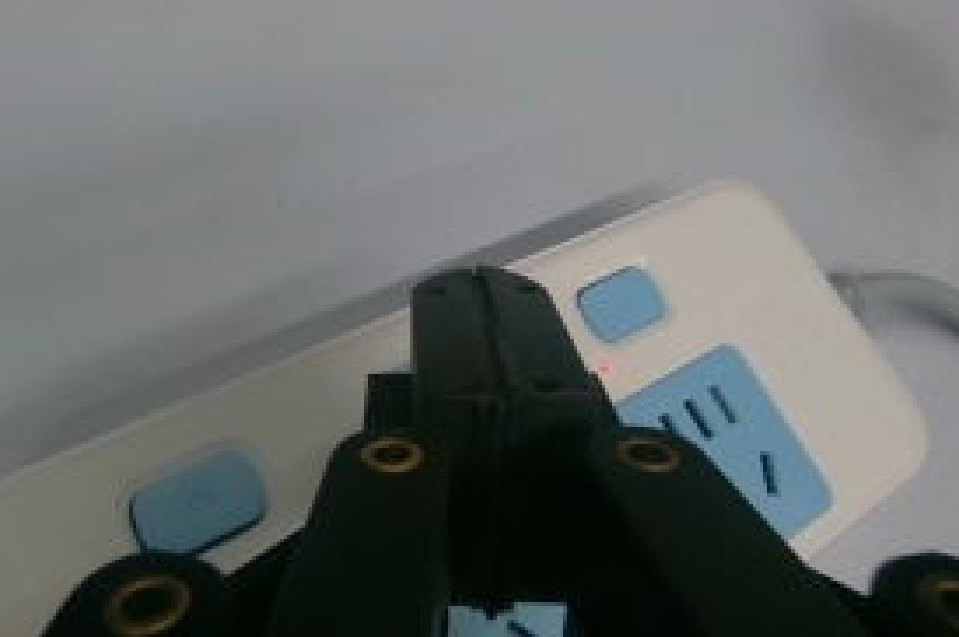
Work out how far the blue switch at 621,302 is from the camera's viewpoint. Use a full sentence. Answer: The camera is separated from the blue switch at 621,302 by 145 mm.
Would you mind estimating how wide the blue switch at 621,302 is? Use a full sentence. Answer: Side to side, the width of the blue switch at 621,302 is about 11 mm.
